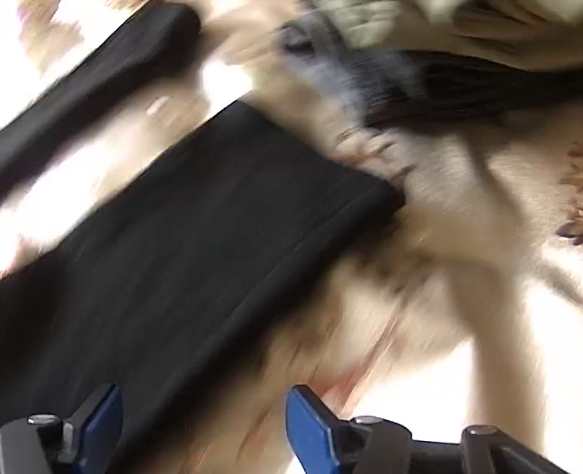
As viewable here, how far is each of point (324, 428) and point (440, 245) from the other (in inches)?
4.33

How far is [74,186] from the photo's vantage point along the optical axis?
273 millimetres

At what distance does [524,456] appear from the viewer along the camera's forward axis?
79 millimetres

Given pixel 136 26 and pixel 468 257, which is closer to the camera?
pixel 468 257

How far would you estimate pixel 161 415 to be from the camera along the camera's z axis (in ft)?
0.500

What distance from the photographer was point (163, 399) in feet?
0.505

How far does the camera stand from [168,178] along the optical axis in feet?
0.771

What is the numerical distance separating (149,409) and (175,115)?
19.8 cm

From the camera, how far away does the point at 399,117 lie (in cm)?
24.3

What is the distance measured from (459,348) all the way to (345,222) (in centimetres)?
6.3

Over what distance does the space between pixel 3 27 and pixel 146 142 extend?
463 millimetres

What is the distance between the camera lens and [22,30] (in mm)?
540

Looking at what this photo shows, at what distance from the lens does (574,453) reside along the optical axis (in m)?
0.114

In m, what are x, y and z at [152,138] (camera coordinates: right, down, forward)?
(-0.078, -0.057, 0.287)

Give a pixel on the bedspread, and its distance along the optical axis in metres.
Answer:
[559, 328], 0.146 metres

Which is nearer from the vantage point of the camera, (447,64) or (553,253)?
(553,253)

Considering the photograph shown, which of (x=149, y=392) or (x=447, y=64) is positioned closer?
(x=149, y=392)

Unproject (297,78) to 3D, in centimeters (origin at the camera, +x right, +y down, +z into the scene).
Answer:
(0.6, -9.4, 30.1)
